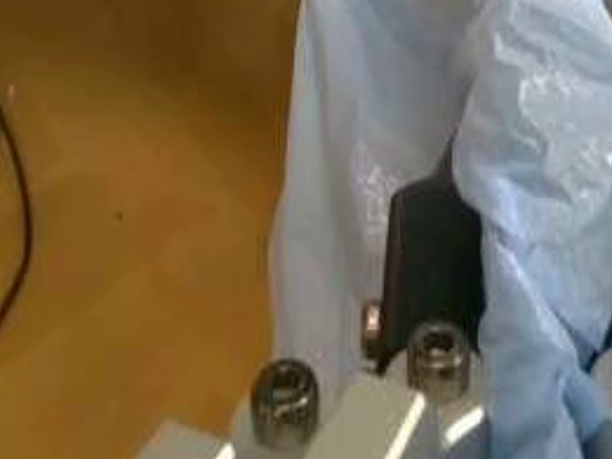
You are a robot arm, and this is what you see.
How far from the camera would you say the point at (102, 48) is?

~45.1 inches

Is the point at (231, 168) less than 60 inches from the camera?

yes

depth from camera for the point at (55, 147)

~41.8 inches

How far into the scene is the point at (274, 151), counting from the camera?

~45.5 inches

